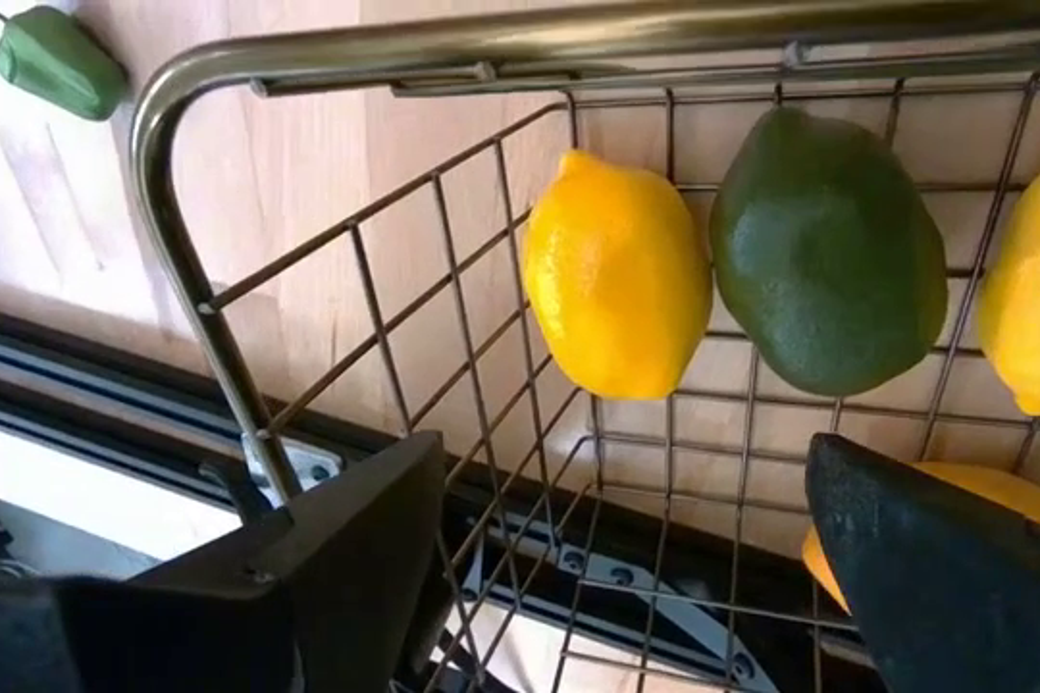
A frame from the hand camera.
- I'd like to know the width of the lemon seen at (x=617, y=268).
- 5.2 cm
